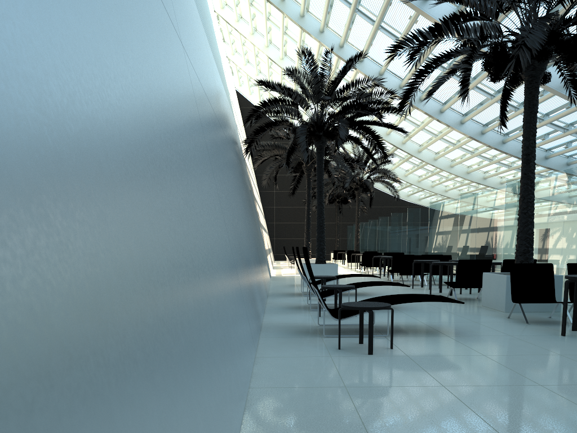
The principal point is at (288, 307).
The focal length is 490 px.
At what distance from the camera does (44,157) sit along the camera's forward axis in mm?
1164

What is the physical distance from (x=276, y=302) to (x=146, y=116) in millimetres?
7861

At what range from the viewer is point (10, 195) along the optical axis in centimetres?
97

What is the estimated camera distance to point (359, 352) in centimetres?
540

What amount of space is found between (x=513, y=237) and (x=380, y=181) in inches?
671

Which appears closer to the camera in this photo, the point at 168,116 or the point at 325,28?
the point at 168,116

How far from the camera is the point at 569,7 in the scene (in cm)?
774

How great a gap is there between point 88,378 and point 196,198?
261 cm

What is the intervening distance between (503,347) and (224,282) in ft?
11.5

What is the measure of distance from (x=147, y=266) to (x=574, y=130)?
19006 mm

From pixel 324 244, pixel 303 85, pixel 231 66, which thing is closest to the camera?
pixel 303 85

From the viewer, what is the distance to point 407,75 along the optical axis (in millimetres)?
18485

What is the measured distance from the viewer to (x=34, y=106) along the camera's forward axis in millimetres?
1172

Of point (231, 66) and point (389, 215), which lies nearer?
point (231, 66)

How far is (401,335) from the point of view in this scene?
6451 mm

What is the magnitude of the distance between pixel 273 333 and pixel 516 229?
24.5 feet

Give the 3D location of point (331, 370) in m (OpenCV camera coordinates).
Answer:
(0.41, 0.59, 4.65)

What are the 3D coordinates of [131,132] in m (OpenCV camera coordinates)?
(-0.66, -0.73, 2.05)

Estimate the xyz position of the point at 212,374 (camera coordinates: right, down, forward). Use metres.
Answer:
(-0.41, 0.36, 2.63)

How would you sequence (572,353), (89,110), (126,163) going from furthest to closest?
(572,353), (126,163), (89,110)

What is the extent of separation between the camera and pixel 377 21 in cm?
1611

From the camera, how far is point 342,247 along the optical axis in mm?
39158
